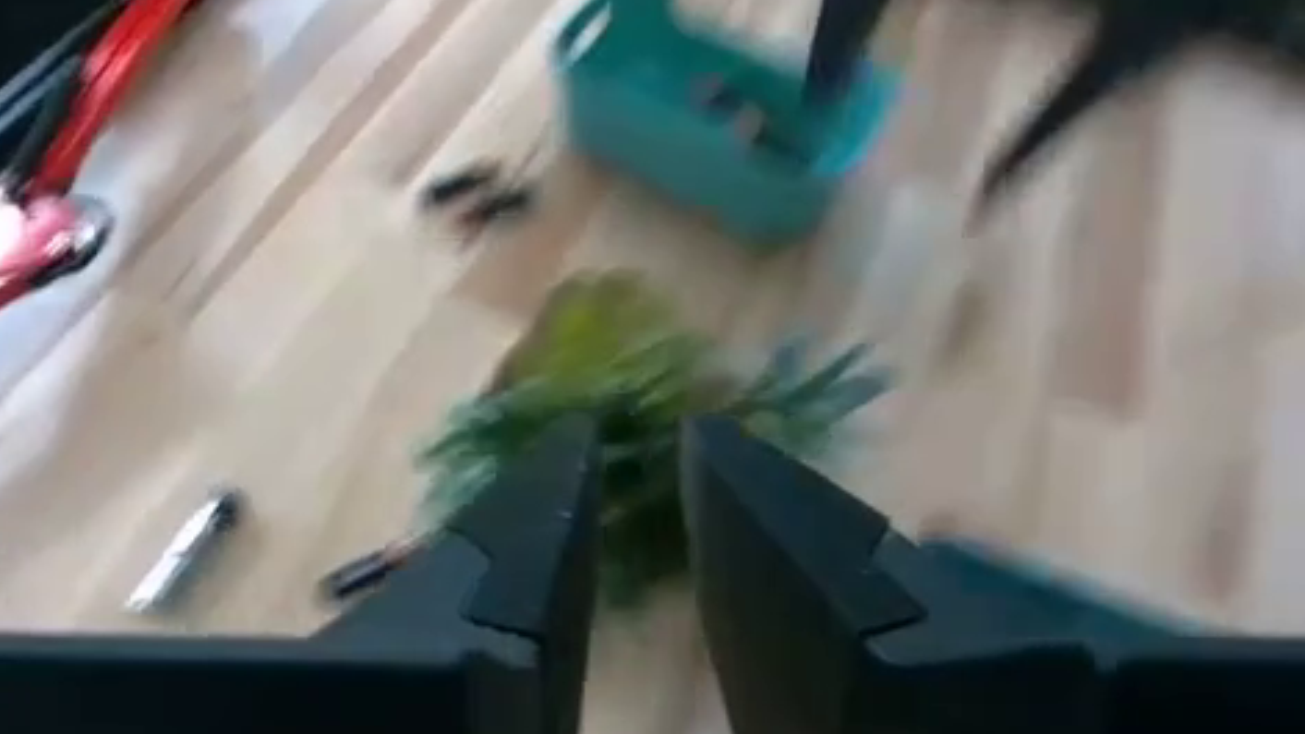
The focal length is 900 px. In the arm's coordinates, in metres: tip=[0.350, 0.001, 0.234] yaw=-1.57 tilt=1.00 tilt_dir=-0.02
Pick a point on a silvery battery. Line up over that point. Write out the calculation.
Silvery battery: pixel (187, 549)
Spot straight below the gripper: below the image
Gap right in the image: about -0.146 m
Gap up in the image: about 0.079 m
Image right, in the arm's axes = (cos(yaw), sin(yaw)) = (cos(-1.57), sin(-1.57)) = (0.001, -1.000)
Image up, in the arm's axes = (-sin(yaw), cos(yaw)) = (1.000, 0.001)
Move = gap right * image right + gap up * image up = -0.146 * (0.001, -1.000) + 0.079 * (1.000, 0.001) = (0.079, 0.146) m
Goal = tip + move = (0.350, 0.001) + (0.079, 0.146) = (0.429, 0.147) m
Length of the move = sqrt(0.079^2 + 0.146^2) = 0.166 m
Lined up before the move (within 0.02 m)? 0.166 >= 0.02, so no
